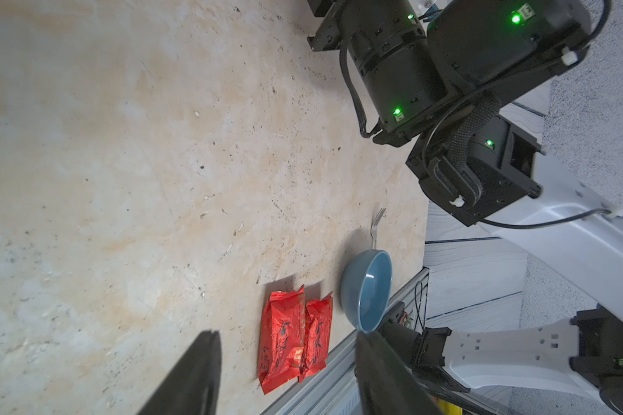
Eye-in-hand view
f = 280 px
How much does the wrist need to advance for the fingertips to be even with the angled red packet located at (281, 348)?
Around 5.0 in
